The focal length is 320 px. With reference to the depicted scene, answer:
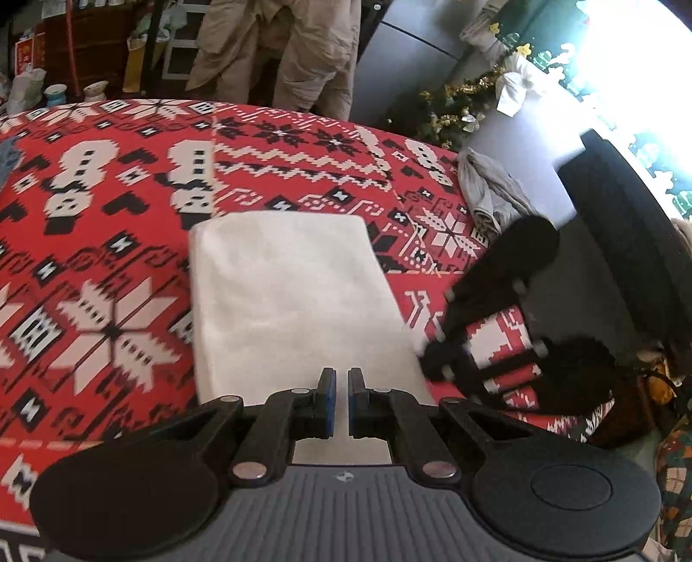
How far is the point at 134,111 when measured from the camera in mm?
290

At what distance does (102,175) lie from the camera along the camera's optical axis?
0.226 metres

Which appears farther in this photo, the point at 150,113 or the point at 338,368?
the point at 150,113

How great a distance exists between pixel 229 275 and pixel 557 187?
4.358 ft

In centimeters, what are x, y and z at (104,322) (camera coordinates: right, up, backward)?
(-16.2, -1.4, -17.2)

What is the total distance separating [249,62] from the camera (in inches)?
31.57

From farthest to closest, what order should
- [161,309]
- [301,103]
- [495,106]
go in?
[495,106] > [301,103] > [161,309]

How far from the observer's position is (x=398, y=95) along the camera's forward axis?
1.414 meters

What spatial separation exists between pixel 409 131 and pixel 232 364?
1597mm

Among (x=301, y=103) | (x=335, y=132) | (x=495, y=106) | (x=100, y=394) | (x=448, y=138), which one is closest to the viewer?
(x=100, y=394)

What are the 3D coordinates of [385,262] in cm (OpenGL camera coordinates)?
(3.9, 3.9, -31.3)

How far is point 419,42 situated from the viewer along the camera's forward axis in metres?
1.139

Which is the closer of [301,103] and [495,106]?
[301,103]

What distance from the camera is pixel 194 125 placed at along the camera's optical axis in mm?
317

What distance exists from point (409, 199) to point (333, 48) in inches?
27.07

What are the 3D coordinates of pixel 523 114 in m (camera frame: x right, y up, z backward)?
(0.777, 0.819, -1.076)

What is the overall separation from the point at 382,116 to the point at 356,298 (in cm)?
165.0

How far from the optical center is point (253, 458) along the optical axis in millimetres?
62

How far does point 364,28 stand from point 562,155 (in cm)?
102.0

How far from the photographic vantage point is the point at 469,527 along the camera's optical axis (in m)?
0.043

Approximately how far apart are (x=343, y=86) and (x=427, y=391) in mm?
1079

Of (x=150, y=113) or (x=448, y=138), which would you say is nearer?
(x=150, y=113)

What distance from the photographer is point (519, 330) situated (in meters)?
0.350
